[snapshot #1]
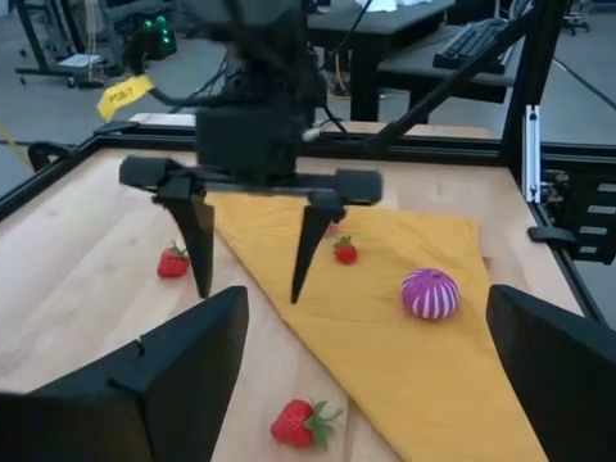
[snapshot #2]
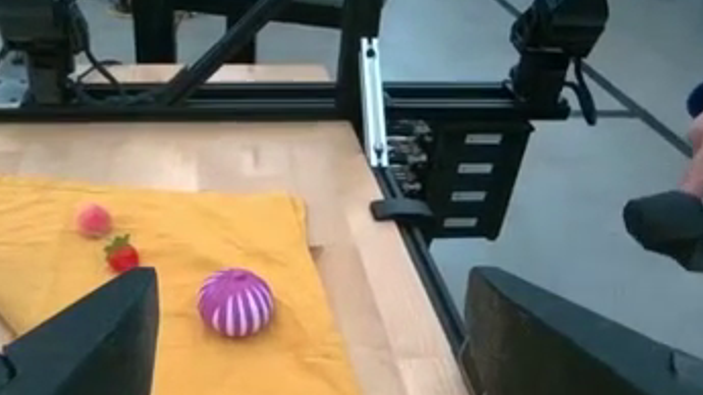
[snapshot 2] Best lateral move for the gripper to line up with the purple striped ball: left.
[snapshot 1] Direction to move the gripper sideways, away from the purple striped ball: left.
